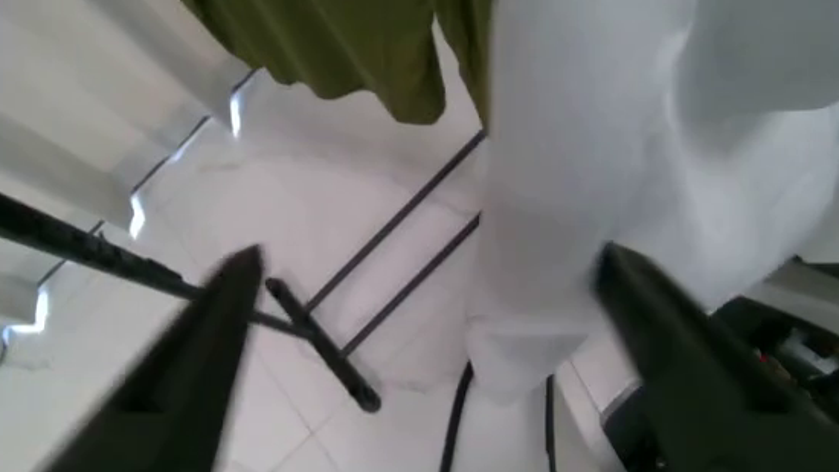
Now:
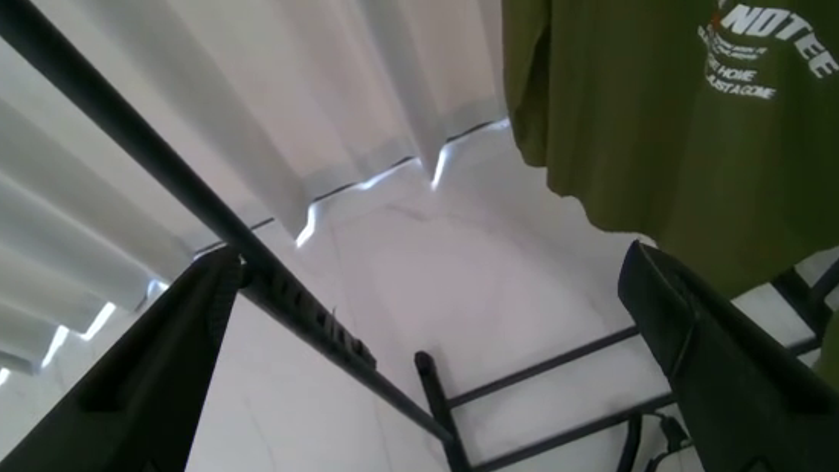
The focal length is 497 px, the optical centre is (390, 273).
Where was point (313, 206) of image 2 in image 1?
[135, 197]
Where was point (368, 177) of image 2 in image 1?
[175, 150]
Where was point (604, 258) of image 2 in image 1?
[395, 137]
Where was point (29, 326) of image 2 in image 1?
out of view
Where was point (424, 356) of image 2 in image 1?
[274, 281]
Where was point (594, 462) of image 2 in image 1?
[431, 301]
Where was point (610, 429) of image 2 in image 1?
[434, 272]
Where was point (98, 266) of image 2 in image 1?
out of view
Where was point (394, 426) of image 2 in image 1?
[269, 349]
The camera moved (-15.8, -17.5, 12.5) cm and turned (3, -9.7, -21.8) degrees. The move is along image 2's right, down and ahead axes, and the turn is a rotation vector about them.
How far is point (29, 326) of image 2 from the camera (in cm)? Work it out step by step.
In image 1: out of view, so can't triangulate
Depth by eye ≈ 143.6 cm
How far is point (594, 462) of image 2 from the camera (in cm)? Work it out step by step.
In image 1: (431, 301)
Lens distortion: small
Corrected for the turn = (431, 301) rotated by (-3, 9.7, 21.8) degrees = (497, 358)
Disparity in y = 358 - 462 = -104 px
Pixels from centre = 358 - 273 = 85 px
Depth = (focal length × move down - pixels from centre × move ahead) / disparity = (497 × (-17.5) - 85 × 12.5) / (-104) = (-8697.5 - 1062.5) / (-104) = -9760 / (-104) = 93.8 cm
